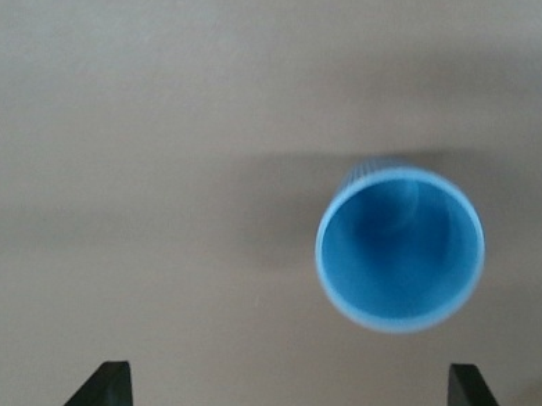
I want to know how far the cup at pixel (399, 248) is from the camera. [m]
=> ~0.356 m
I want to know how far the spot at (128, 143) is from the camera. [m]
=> ~0.361 m
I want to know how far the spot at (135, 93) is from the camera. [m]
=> ~0.351 m
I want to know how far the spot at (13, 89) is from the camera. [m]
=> ~0.358 m
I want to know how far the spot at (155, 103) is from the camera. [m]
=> ~0.352 m
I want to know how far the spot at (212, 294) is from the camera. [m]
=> ~0.385 m
